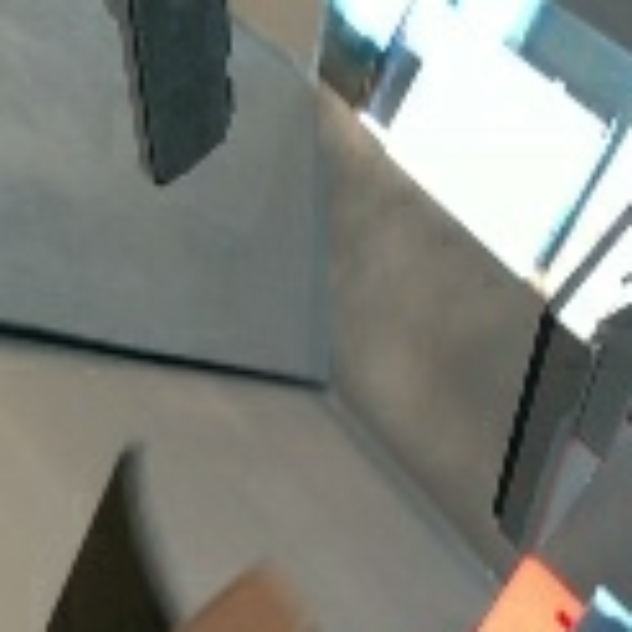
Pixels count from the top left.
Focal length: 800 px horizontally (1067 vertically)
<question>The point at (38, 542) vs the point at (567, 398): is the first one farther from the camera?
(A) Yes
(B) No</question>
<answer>A</answer>
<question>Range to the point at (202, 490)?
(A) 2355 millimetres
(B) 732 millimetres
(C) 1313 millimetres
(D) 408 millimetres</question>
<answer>D</answer>
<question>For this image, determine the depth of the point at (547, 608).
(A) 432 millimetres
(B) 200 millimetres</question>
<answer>A</answer>
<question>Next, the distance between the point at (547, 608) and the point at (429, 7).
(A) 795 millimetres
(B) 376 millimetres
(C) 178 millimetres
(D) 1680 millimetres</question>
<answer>D</answer>
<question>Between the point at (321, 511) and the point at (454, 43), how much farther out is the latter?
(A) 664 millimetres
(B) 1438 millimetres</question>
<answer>B</answer>
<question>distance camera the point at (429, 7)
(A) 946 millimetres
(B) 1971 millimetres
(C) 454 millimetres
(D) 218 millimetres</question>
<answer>B</answer>
